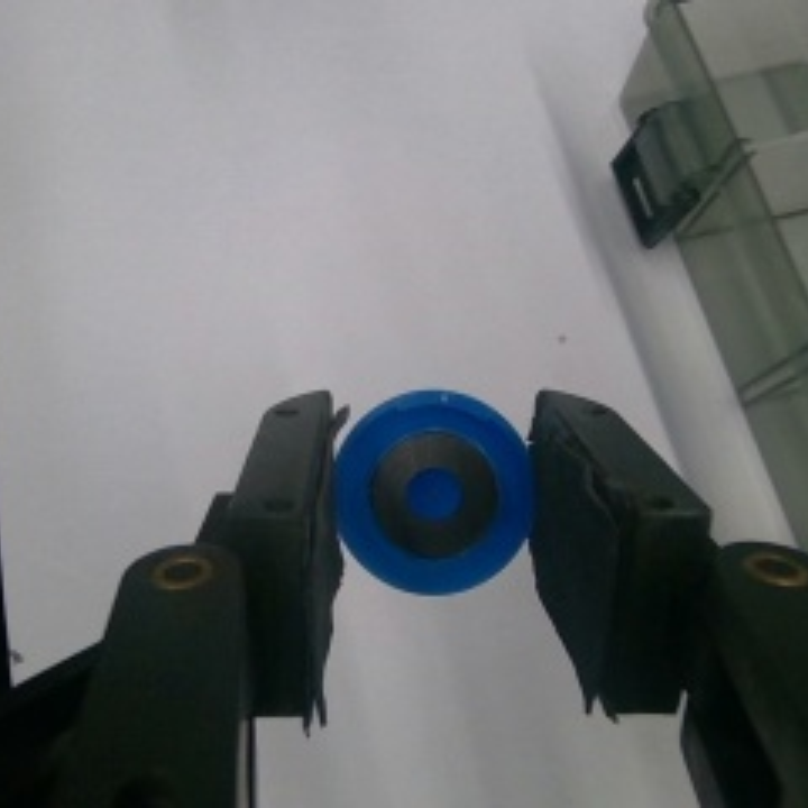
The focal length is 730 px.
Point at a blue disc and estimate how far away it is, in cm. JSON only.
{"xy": [432, 412], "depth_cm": 8.9}
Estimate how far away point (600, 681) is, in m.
0.074
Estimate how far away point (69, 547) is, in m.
0.181
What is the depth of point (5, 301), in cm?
19.9
